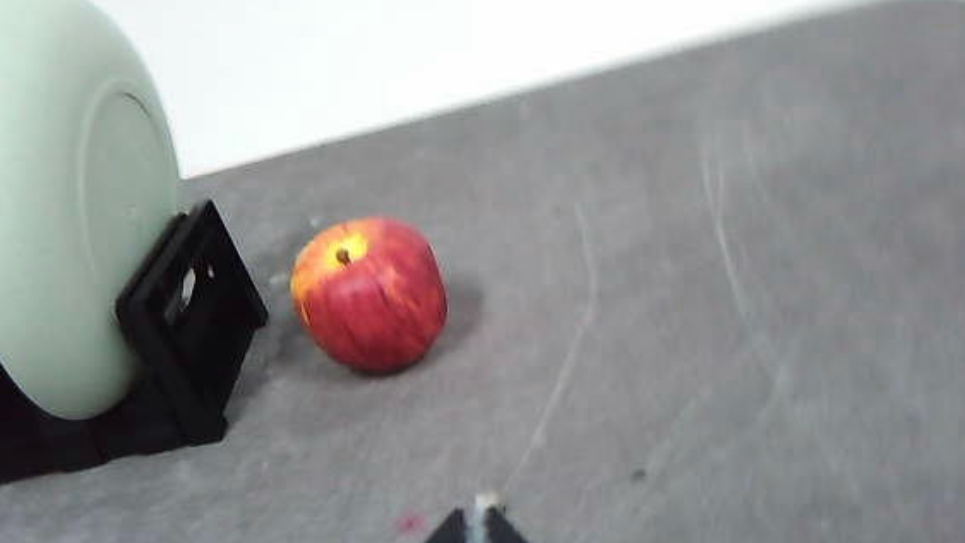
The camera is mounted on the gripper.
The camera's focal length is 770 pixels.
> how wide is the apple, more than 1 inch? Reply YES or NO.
YES
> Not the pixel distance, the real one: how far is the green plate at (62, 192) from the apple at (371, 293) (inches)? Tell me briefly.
Around 5.0 inches.
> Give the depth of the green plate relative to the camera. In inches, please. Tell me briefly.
11.9 inches or so.
